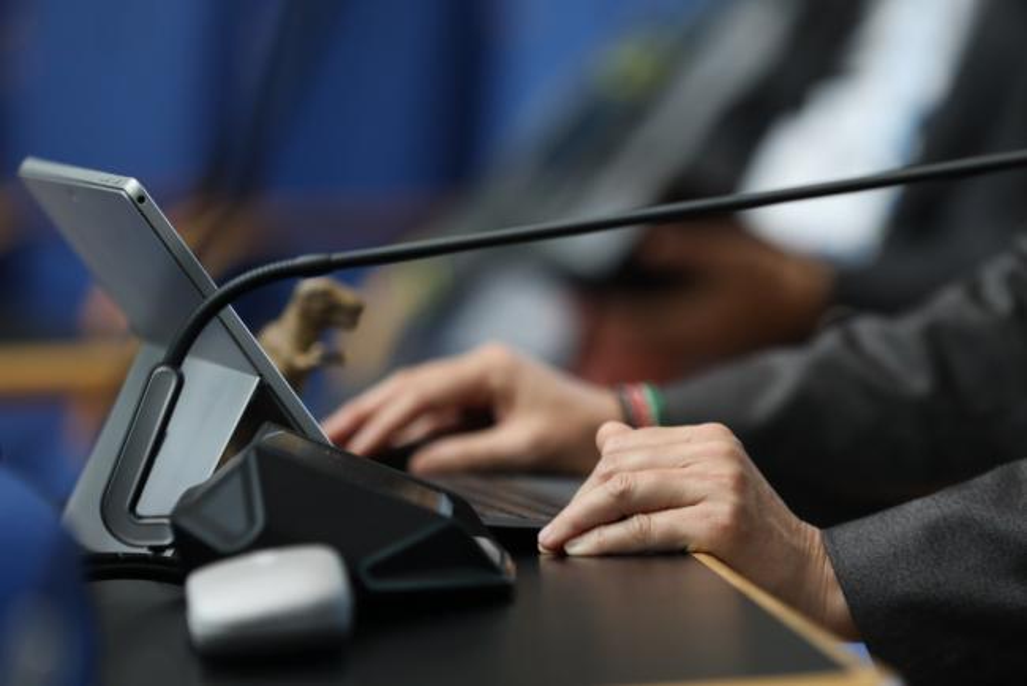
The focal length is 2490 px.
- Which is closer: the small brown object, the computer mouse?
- The computer mouse
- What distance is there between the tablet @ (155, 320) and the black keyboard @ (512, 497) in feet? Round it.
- 1 ft
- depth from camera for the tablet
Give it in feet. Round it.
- 5 ft
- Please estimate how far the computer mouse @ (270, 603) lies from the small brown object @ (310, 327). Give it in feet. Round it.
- 2 ft
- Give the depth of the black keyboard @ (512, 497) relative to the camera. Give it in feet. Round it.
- 5 ft
